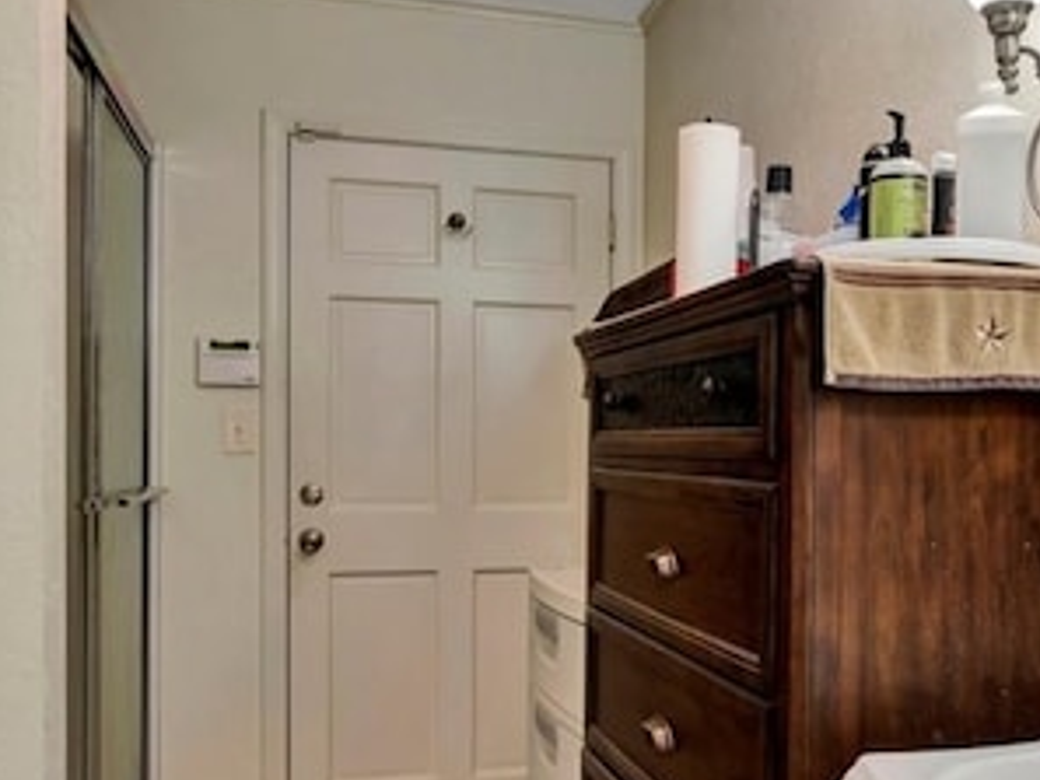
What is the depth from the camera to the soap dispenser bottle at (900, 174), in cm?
140.2
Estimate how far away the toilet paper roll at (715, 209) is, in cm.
158.9
